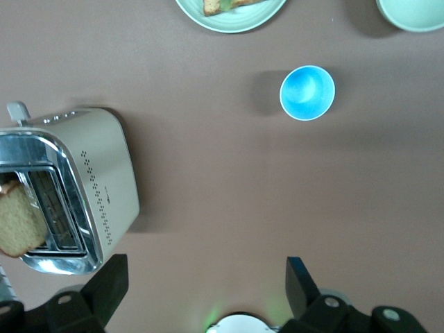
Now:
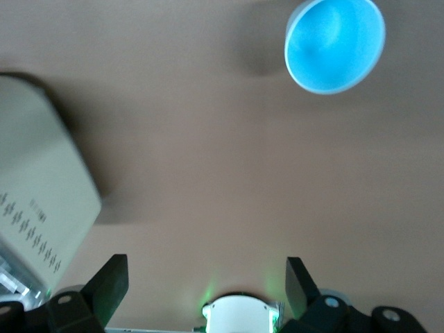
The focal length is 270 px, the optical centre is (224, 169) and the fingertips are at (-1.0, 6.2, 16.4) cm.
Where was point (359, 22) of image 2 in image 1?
[323, 83]
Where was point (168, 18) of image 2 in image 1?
[209, 78]
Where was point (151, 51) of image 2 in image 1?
[195, 98]
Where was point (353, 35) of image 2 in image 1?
[321, 91]
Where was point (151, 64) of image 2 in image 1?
[194, 106]
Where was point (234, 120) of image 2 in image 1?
[246, 147]
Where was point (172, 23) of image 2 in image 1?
[211, 81]
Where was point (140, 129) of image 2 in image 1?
[179, 152]
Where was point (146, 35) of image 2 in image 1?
[193, 87]
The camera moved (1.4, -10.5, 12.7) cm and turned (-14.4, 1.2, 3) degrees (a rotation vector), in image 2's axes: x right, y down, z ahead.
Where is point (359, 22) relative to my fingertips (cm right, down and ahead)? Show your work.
Match in image 1: (323, 83)
Lens distortion: small
Corrected for the turn = (323, 83) rotated by (14.4, -1.2, -3) degrees = (322, -5)
Parallax in x = 322 - 359 = -37 px
Pixels from centre = 322 - 224 = 98 px
Depth = (focal length * move right - pixels from centre * move ahead) / parallax = (270 * 1.4 - 98 * 12.7) / (-37) = (378 - 1244.6) / (-37) = -866.6 / (-37) = 23.4 cm
Right of the camera ≈ 12.0 cm
Down from the camera ≈ -13.0 cm
From the fingertips = (right, down, depth) - fingertips = (12.0, -13.0, 23.4) - (-1.0, 6.2, 16.4) = (13.0, -19.2, 7.0) cm
Is that point where the fingertips would close? no
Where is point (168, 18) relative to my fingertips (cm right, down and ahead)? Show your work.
Match in image 1: (209, 78)
Lens distortion: small
Corrected for the turn = (209, 78) rotated by (14.4, -1.2, -3) degrees = (194, -5)
Parallax in x = 194 - 168 = 26 px
Pixels from centre = 194 - 224 = -30 px
Depth = (focal length * move right - pixels from centre * move ahead) / parallax = (270 * 1.4 - (-30) * 12.7) / 26 = (378 - (-381)) / 26 = 759 / 26 = 29.2 cm
Right of the camera ≈ -6.0 cm
Down from the camera ≈ -16.5 cm
From the fingertips = (right, down, depth) - fingertips = (-6.0, -16.5, 29.2) - (-1.0, 6.2, 16.4) = (-5.0, -22.7, 12.8) cm
Is that point where the fingertips would close? no
